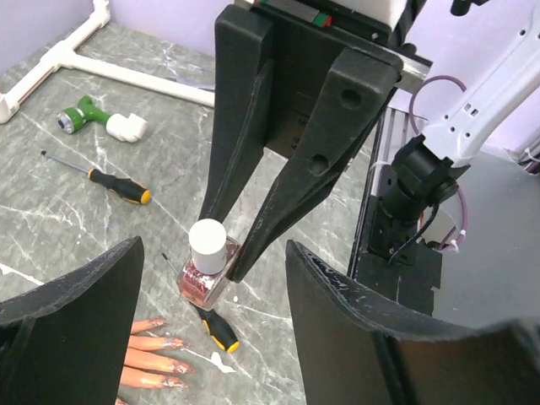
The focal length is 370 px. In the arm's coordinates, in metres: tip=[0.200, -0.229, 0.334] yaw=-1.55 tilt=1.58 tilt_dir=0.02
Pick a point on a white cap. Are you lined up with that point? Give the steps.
White cap: at (207, 235)
Going straight down, the gripper lands at: (214, 247)
Offset right in the picture ~ -0.004 m
Offset up in the picture ~ 0.004 m
Picture right, in the arm's axes = (cos(yaw), sin(yaw)) = (cos(-1.55), sin(-1.55)) = (0.021, -1.000)
Picture up, in the arm's axes = (-sin(yaw), cos(yaw)) = (1.000, 0.021)
Move = offset right * picture right + offset up * picture up = -0.004 * (0.021, -1.000) + 0.004 * (1.000, 0.021) = (0.004, 0.004) m
New position = tip + move = (0.200, -0.229) + (0.004, 0.004) = (0.204, -0.225) m
Length of the move = sqrt(0.004**2 + 0.004**2) = 0.006 m
Lined up (within 0.02 m)? 0.006 < 0.02, so yes
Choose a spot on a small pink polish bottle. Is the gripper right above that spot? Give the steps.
Small pink polish bottle: at (202, 280)
Going straight down, the gripper lands at: (214, 247)
Offset right in the picture ~ -0.004 m
Offset up in the picture ~ 0.001 m
Picture right, in the arm's axes = (cos(yaw), sin(yaw)) = (cos(-1.55), sin(-1.55)) = (0.021, -1.000)
Picture up, in the arm's axes = (-sin(yaw), cos(yaw)) = (1.000, 0.021)
Move = offset right * picture right + offset up * picture up = -0.004 * (0.021, -1.000) + 0.001 * (1.000, 0.021) = (0.001, 0.004) m
New position = tip + move = (0.200, -0.229) + (0.001, 0.004) = (0.201, -0.225) m
Length of the move = sqrt(0.001**2 + 0.004**2) = 0.004 m
Lined up (within 0.02 m)? 0.004 < 0.02, so yes
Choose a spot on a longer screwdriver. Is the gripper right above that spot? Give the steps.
Longer screwdriver: at (132, 191)
Going straight down, the gripper lands at: (214, 247)
Offset right in the picture ~ -0.108 m
Offset up in the picture ~ 0.267 m
Picture right, in the arm's axes = (cos(yaw), sin(yaw)) = (cos(-1.55), sin(-1.55)) = (0.021, -1.000)
Picture up, in the arm's axes = (-sin(yaw), cos(yaw)) = (1.000, 0.021)
Move = offset right * picture right + offset up * picture up = -0.108 * (0.021, -1.000) + 0.267 * (1.000, 0.021) = (0.265, 0.114) m
New position = tip + move = (0.200, -0.229) + (0.265, 0.114) = (0.465, -0.115) m
Length of the move = sqrt(0.265**2 + 0.114**2) = 0.288 m
Lined up (within 0.02 m)? 0.288 >= 0.02, so no
